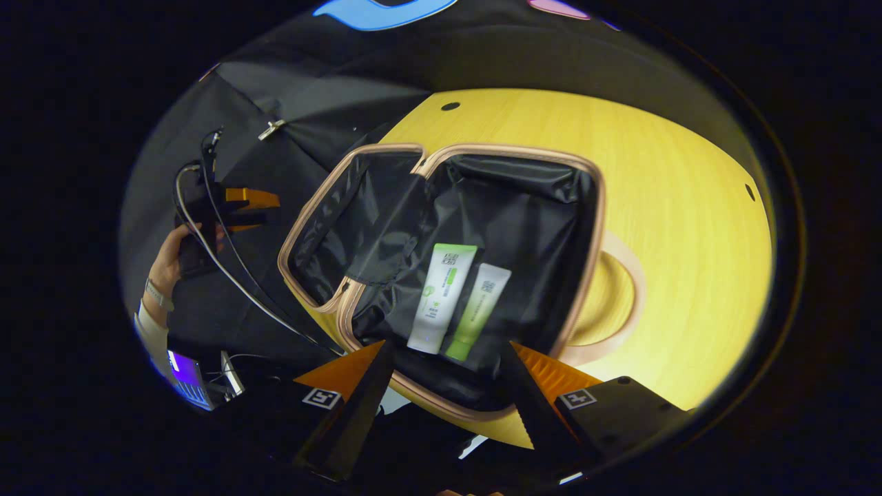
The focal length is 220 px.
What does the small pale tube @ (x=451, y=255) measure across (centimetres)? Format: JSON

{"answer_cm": 4.0}

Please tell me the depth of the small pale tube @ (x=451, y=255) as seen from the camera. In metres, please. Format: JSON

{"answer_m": 0.272}

